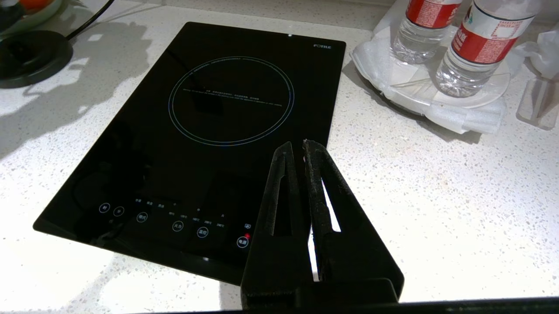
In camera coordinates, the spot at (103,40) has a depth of 21 inches.
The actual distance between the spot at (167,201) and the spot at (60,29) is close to 19 inches.
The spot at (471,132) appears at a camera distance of 16 inches.
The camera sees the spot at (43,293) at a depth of 11 inches.
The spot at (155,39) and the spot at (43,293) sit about 17 inches from each other.
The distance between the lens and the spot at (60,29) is 22 inches.
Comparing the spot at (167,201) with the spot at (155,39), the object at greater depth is the spot at (155,39).
